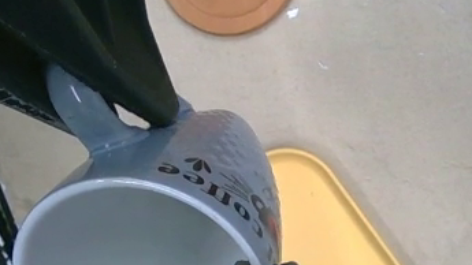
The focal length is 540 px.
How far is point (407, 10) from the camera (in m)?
0.320
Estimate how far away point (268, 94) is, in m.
0.340
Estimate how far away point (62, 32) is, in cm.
11.1
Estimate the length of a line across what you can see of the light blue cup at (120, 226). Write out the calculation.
Actual span ≈ 6.1 cm
Endpoints: (32, 210), (278, 257)
Span in pixels = √((278 − 32)² + (257 − 210)²) = 250 px
